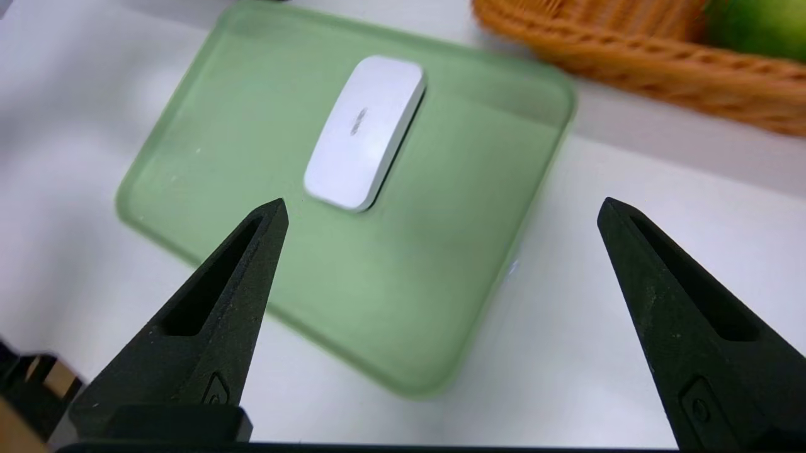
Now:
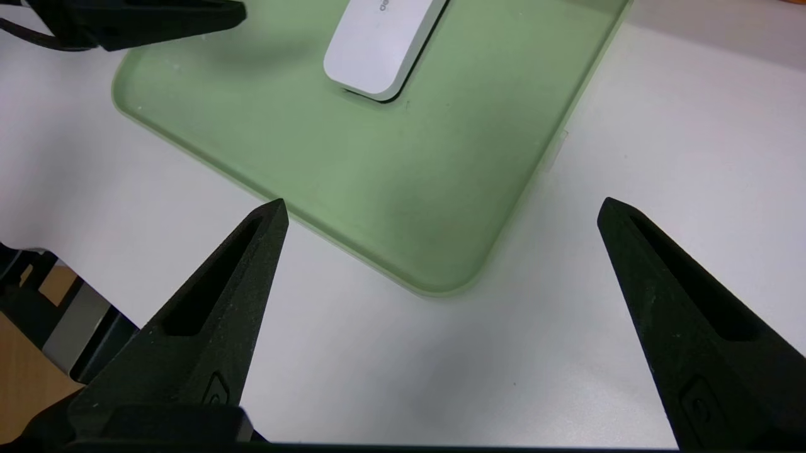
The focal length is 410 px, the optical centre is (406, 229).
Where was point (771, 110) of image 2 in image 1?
[705, 212]
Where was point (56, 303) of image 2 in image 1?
[61, 395]
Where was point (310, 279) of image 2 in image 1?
[299, 381]
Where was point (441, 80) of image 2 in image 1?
[412, 189]
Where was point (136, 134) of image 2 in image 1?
[137, 241]
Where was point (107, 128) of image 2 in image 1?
[111, 235]
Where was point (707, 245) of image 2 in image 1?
hidden
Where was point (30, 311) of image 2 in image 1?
[35, 406]
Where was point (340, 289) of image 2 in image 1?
[327, 391]
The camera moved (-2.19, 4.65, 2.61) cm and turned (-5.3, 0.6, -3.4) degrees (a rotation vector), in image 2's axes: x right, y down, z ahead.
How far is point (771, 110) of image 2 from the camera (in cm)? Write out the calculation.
Match in image 1: (705, 212)
Lens distortion: small
With the camera's turn undone = (705, 212) rotated by (5.3, -0.6, 3.4) degrees = (702, 192)
Disparity in y = 192 - 110 = 82 px
Pixels from centre = 192 - 229 = -37 px
Depth = (focal length · move down - pixels from centre · move ahead) / disparity = (410 · 4.65 - (-37) · 2.61) / 82 = (1906.5 - (-96.57)) / 82 = 2003.07 / 82 = 24.4 cm
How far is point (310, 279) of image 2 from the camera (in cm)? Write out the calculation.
Match in image 1: (299, 381)
Lens distortion: small
With the camera's turn undone = (299, 381) rotated by (5.3, -0.6, 3.4) degrees = (290, 333)
Disparity in y = 333 - 279 = 54 px
Pixels from centre = 333 - 229 = 104 px
Depth = (focal length · move down - pixels from centre · move ahead) / disparity = (410 · 4.65 - 104 · 2.61) / 54 = (1906.5 - 271.44) / 54 = 1635.06 / 54 = 30.3 cm
